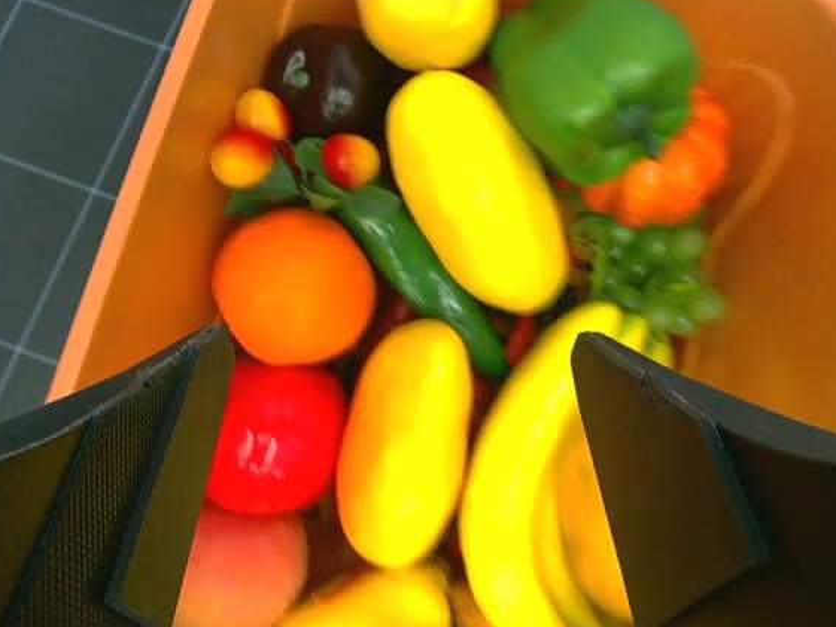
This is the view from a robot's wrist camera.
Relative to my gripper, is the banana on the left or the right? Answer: Right
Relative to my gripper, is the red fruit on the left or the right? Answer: Left
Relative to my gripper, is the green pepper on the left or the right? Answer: Right
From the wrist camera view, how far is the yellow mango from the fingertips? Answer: 118 millimeters
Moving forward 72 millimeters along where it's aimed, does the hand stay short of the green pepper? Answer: Yes
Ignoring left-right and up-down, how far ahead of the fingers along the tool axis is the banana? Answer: 18 millimeters
